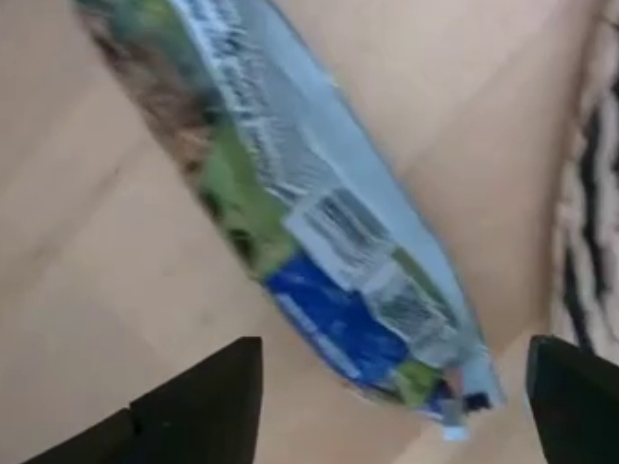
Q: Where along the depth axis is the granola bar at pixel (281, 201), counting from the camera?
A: Approximately 4.6in.
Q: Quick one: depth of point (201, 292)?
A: Approximately 5.5in.
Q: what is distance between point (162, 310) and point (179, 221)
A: Approximately 0.8in.
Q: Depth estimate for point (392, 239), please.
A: Approximately 4.6in.
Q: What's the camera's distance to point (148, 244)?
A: Approximately 5.5in.
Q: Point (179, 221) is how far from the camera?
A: Approximately 5.4in.
